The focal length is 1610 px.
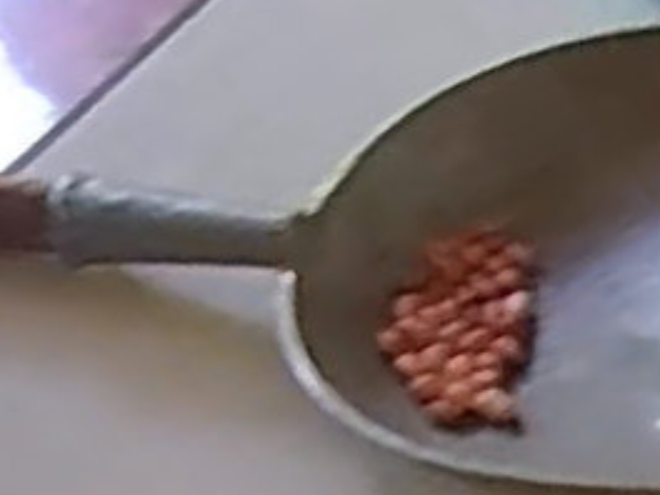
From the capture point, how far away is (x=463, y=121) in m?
0.562

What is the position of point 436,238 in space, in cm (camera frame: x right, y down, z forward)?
(3.7, -0.3, 55.8)

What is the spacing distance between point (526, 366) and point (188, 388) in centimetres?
11.1

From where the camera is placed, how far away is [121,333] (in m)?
0.547

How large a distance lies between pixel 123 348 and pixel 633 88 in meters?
0.195

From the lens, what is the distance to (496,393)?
0.517m

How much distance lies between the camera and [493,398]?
51.5 cm

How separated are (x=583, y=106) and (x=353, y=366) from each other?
0.402ft

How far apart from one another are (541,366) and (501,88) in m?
0.102

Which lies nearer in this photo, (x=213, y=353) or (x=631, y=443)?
(x=631, y=443)

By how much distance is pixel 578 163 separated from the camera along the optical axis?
1.819 feet

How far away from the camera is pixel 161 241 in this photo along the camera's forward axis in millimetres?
550

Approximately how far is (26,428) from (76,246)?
64 mm

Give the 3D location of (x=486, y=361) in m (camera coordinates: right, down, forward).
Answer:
(0.051, 0.037, 0.525)

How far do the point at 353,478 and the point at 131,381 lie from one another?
0.284 ft

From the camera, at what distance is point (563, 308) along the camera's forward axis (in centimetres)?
53.8

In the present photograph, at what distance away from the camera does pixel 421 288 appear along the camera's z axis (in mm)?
550

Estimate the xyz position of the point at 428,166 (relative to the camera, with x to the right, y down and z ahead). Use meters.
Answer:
(0.034, -0.028, 0.560)

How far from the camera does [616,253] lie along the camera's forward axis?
1.777 ft

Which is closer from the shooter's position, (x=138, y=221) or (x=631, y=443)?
(x=631, y=443)

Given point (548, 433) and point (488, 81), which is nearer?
point (548, 433)
